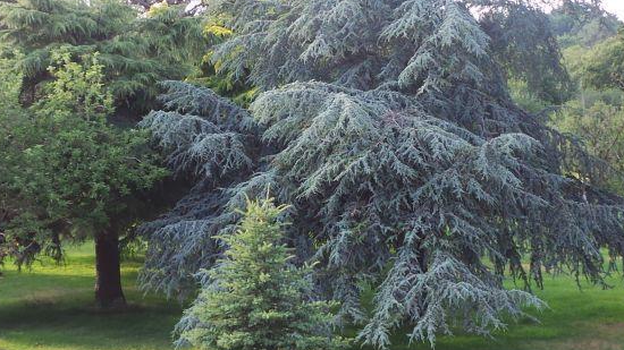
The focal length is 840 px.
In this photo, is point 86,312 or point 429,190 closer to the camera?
point 429,190

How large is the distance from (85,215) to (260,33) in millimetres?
4426

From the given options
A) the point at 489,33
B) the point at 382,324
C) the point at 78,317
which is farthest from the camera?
the point at 78,317

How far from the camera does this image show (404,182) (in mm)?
12923

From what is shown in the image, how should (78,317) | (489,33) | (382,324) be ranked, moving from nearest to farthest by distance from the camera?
1. (382,324)
2. (489,33)
3. (78,317)

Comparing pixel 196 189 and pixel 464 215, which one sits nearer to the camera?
pixel 464 215

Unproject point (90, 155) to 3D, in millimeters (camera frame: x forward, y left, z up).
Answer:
(14298, 3711, 325)

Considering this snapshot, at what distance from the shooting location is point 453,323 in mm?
12458

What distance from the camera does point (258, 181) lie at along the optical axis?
13.3 m

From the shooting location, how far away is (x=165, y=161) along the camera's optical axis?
1554 cm

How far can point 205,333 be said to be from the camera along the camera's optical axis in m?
8.39

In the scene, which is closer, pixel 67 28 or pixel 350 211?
pixel 350 211

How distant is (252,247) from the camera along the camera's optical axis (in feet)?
27.5

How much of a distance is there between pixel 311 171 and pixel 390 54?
2471mm

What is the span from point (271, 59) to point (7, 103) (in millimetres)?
4446

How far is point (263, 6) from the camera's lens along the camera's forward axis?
15.4m

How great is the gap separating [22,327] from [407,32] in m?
9.31

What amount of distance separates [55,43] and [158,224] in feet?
13.8

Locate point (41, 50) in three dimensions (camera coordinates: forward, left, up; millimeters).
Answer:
(15448, 4885, 2261)

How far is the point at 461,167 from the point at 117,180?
5917 millimetres

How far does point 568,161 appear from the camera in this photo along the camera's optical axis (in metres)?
15.0

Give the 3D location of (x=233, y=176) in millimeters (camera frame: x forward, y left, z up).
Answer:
(15044, 1392, -19)

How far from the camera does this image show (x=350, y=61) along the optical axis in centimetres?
1473
